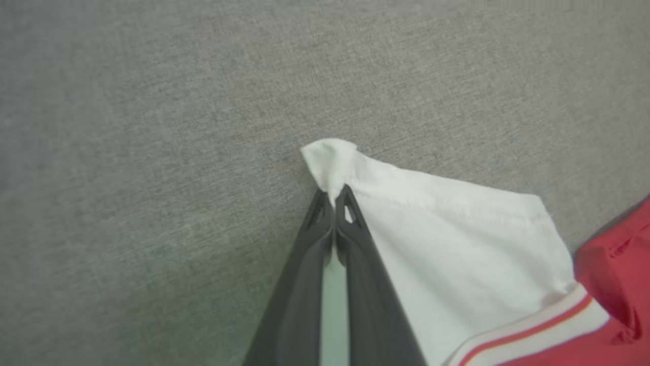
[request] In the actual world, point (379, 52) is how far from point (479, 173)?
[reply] 7.8 cm
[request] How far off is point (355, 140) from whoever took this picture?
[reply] 11.2 cm
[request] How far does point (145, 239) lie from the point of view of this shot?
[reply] 9.4 cm
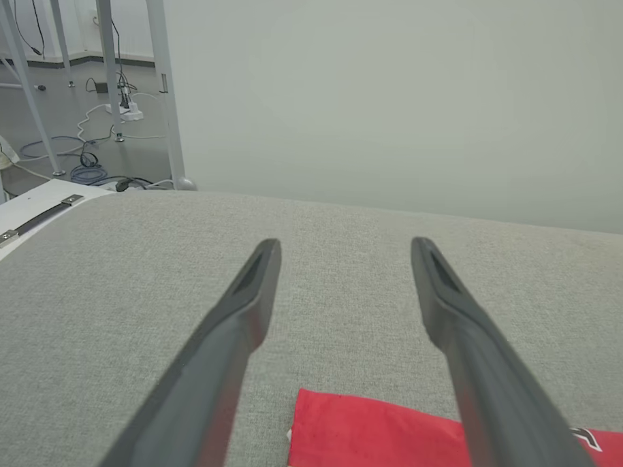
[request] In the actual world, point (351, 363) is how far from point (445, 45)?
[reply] 53.1 cm
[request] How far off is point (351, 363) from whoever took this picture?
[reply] 25.4 cm
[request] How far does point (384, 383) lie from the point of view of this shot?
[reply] 24.3 cm
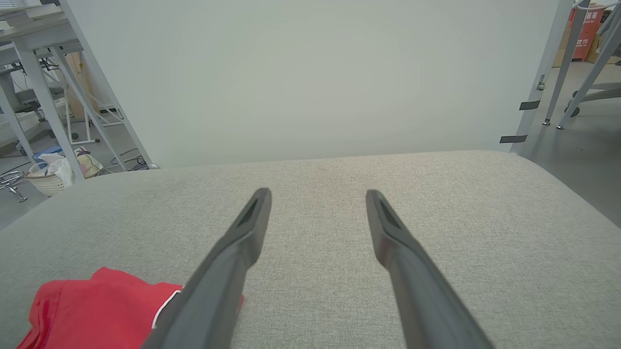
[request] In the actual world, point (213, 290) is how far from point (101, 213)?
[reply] 51.5 cm
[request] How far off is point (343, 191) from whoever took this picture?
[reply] 38.9 cm
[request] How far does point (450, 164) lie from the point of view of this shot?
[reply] 43.4 cm
